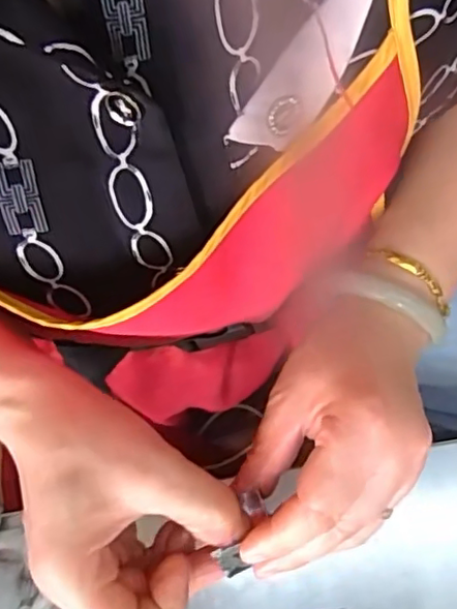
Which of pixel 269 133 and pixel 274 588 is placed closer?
pixel 269 133

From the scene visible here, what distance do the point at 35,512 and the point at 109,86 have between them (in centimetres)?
18.0

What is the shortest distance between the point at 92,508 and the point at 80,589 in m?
0.032

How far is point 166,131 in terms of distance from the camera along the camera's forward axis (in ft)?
0.635

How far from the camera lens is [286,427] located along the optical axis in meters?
0.288

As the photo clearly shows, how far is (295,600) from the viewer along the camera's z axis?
0.415 metres

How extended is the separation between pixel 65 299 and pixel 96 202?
42 millimetres

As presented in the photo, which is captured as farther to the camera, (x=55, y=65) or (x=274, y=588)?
(x=274, y=588)

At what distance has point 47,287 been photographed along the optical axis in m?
0.224

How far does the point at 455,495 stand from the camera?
41.9cm

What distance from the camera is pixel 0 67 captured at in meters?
0.183

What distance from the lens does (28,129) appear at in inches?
7.62

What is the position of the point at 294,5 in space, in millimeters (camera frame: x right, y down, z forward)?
(19, -84, 183)

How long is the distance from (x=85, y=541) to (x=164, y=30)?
0.644 feet

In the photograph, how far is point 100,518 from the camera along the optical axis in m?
0.268

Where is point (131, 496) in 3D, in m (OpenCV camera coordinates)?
(-0.040, 0.081, 0.271)

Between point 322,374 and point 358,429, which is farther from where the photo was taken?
point 322,374

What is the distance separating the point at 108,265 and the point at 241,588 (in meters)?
0.284

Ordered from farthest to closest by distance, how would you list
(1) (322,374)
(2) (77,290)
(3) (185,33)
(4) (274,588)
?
(4) (274,588)
(1) (322,374)
(2) (77,290)
(3) (185,33)

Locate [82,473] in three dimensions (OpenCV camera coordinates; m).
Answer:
(-0.060, 0.070, 0.269)

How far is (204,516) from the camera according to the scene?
274 mm

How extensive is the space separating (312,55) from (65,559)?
0.211 meters

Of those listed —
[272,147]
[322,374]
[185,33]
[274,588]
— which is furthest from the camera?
[274,588]
